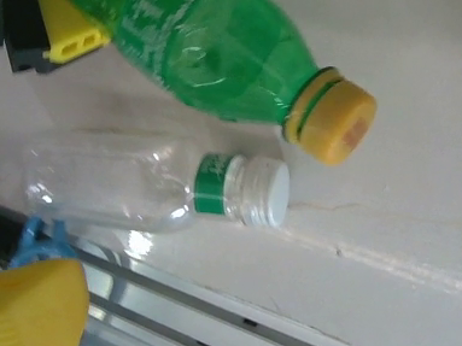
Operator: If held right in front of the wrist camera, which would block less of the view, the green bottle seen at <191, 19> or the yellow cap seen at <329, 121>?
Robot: the yellow cap
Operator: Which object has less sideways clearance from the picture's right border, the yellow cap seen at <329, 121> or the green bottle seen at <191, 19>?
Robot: the yellow cap
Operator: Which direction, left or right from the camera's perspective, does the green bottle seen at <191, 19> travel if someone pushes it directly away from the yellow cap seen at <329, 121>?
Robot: left
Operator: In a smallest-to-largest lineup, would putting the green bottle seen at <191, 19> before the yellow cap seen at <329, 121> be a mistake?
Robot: yes
